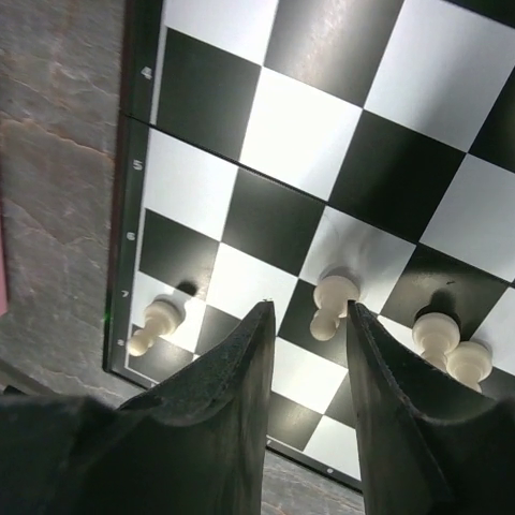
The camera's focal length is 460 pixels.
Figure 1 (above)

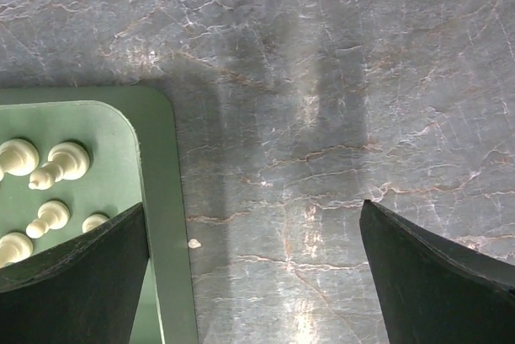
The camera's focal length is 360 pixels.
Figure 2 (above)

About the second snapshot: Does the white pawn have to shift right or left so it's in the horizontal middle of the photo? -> right
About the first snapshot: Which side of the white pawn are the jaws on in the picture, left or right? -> right
